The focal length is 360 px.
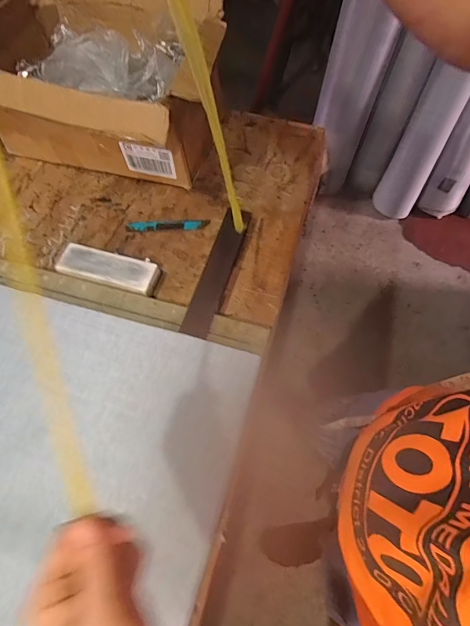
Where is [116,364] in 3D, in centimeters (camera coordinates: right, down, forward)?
(-18.7, 8.2, 56.5)

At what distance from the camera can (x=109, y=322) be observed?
1.964ft

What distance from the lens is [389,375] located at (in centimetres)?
140.4

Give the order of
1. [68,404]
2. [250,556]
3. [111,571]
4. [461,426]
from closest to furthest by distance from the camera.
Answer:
[111,571]
[461,426]
[68,404]
[250,556]

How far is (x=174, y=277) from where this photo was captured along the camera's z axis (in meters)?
0.671

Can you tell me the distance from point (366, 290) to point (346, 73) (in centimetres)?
83.1

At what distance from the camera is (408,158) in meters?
1.455

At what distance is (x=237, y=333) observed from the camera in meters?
0.594

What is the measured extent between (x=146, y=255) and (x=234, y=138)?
37.5 centimetres

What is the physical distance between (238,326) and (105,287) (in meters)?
0.250

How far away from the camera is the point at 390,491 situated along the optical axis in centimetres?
30.4

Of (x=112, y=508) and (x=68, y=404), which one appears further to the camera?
(x=68, y=404)

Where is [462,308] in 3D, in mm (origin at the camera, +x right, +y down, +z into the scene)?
(971, -21, 1526)

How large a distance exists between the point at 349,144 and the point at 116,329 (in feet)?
4.530

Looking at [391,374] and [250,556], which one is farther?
[391,374]

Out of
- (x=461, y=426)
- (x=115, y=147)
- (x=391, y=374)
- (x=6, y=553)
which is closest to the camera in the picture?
(x=461, y=426)

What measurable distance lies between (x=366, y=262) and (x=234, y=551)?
1.270 meters

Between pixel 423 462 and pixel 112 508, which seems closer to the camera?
pixel 423 462

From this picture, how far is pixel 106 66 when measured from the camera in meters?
0.692

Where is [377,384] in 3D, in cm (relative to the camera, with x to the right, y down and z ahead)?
(55.2, 27.5, 138.3)

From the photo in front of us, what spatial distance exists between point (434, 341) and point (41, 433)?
1440mm

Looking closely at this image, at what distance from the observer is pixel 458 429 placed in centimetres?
26.8

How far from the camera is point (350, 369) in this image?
1408mm
